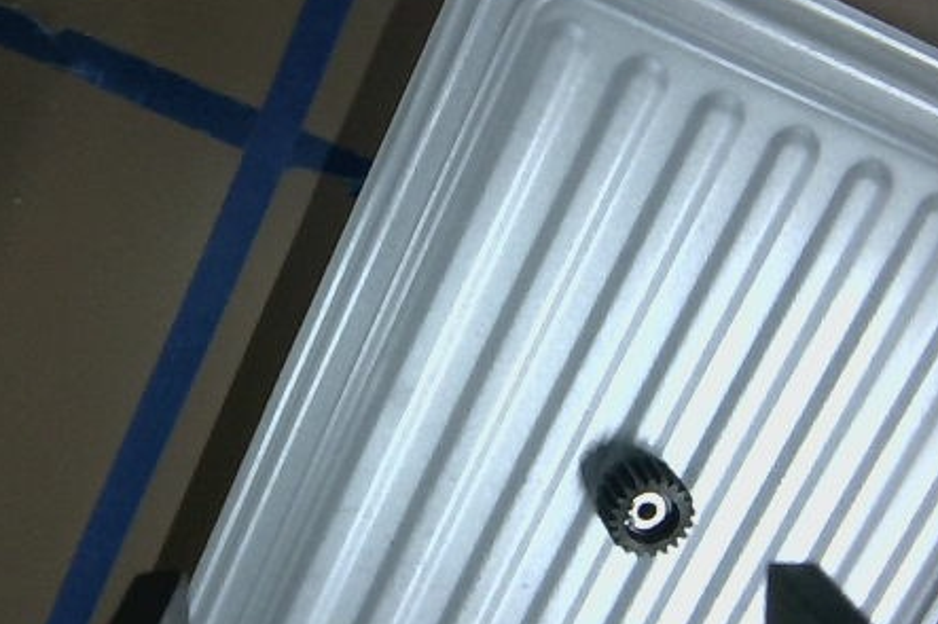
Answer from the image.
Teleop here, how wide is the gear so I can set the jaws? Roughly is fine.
23 millimetres

